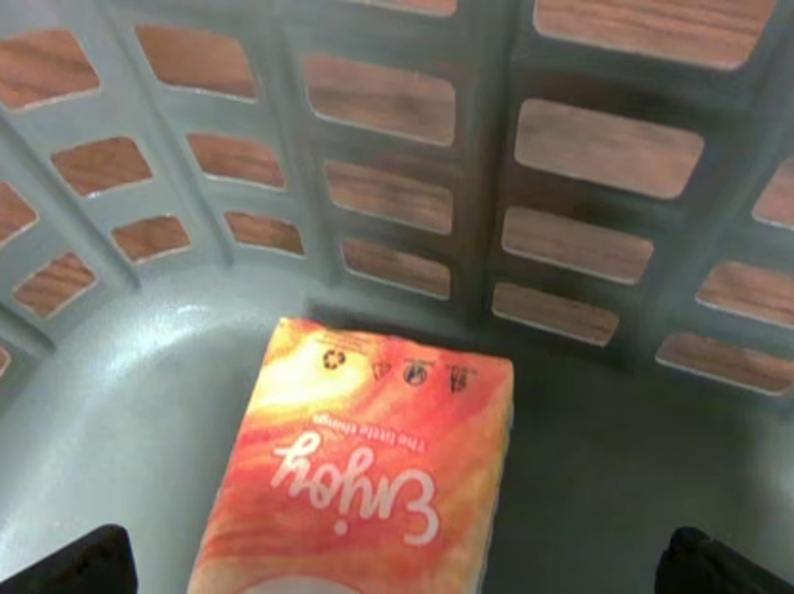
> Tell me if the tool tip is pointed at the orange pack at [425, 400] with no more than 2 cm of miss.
Yes.
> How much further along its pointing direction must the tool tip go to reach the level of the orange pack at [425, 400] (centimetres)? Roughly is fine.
4
